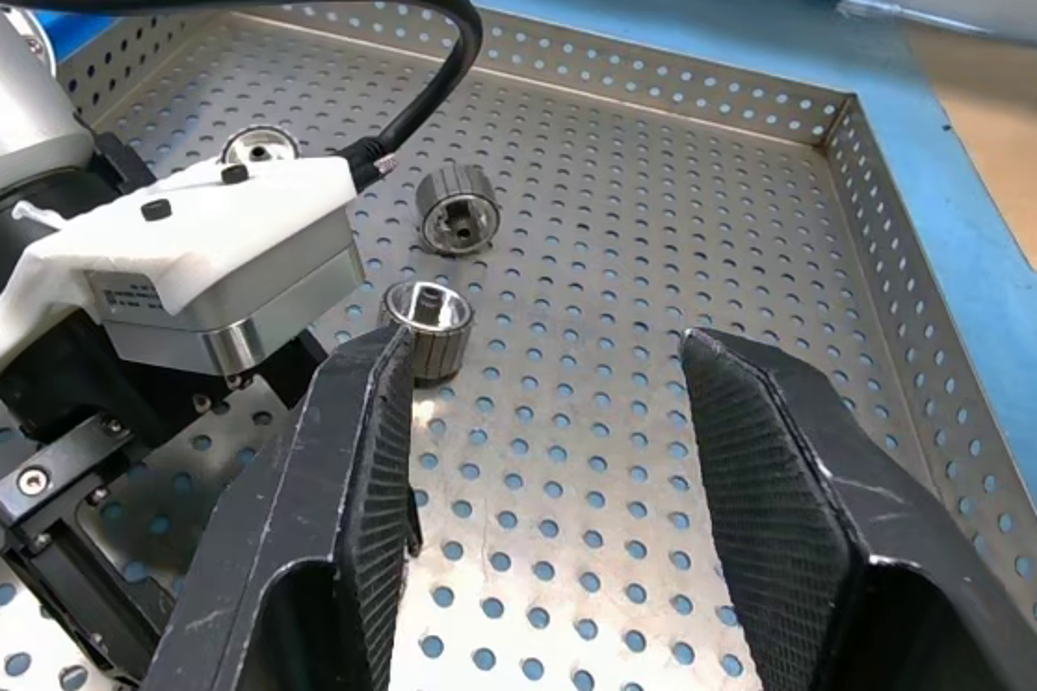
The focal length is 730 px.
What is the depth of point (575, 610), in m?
0.213
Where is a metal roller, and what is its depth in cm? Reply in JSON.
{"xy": [426, 307], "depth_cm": 26.1}
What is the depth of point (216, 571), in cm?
6.1
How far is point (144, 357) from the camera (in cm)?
14.7
